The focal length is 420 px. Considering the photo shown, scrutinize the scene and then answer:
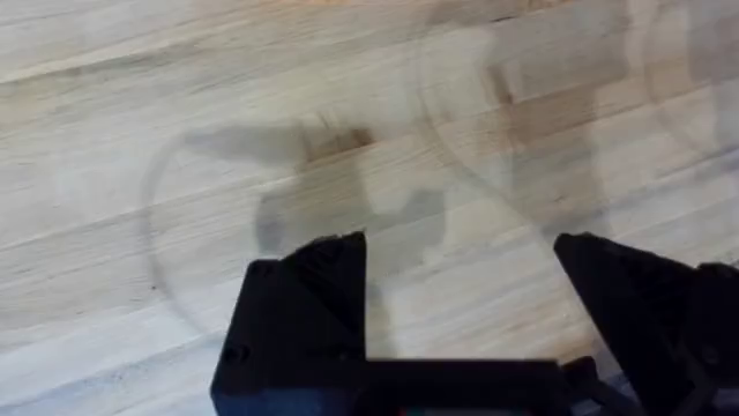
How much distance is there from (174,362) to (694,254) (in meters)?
0.626

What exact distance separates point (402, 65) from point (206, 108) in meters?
0.201

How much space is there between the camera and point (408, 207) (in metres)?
0.452

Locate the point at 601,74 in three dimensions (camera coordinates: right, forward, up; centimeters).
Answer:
(27.2, 48.6, 15.9)

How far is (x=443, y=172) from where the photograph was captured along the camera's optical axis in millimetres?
457

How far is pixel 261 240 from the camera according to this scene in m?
0.424

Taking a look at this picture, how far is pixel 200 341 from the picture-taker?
419mm

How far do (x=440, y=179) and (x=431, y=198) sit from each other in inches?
0.89

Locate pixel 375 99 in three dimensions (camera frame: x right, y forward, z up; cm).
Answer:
(1.0, 43.5, 11.6)

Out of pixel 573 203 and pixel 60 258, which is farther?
pixel 573 203

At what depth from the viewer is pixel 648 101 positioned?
502mm

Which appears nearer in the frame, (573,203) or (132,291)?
(132,291)

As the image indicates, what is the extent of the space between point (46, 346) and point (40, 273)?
6.9cm

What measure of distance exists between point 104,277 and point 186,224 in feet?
0.292

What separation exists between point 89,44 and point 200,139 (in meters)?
0.123

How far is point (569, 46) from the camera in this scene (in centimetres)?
47.5

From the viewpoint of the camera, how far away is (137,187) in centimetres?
39.6

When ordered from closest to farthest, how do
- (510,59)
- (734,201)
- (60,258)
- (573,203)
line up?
(60,258) → (510,59) → (573,203) → (734,201)

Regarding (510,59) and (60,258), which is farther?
(510,59)

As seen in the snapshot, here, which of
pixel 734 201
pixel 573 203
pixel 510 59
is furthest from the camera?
pixel 734 201

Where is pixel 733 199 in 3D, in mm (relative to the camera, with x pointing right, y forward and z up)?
(473, 541, 17)

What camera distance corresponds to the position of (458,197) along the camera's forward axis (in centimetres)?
46.3

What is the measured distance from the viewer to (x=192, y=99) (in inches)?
15.72
